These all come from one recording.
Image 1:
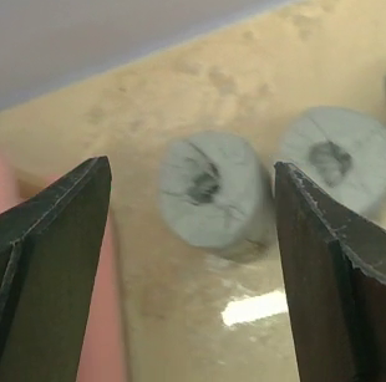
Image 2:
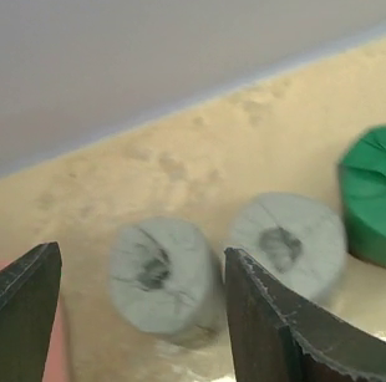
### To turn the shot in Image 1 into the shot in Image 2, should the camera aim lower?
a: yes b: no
b

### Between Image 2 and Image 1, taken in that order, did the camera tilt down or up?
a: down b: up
a

